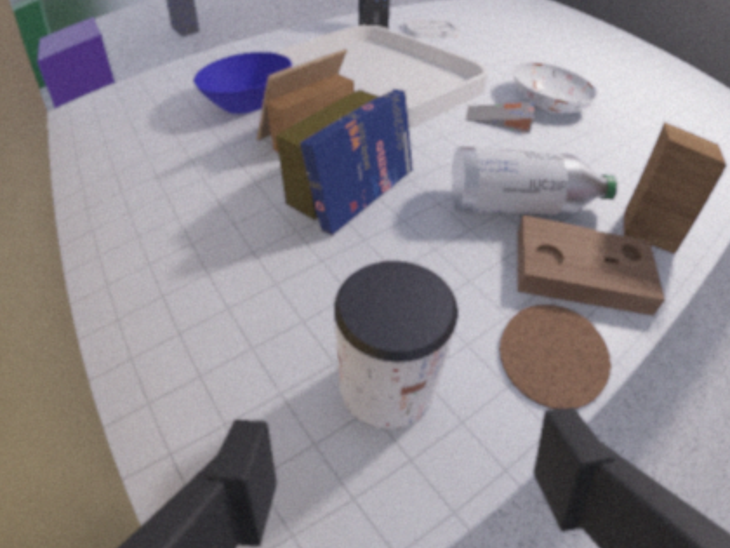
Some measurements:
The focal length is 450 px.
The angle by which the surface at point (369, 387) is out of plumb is 0 degrees.
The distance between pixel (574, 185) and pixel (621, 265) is 9.6 cm.
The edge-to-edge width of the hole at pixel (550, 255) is 2.9 cm.
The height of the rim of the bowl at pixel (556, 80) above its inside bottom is 3.7 cm.
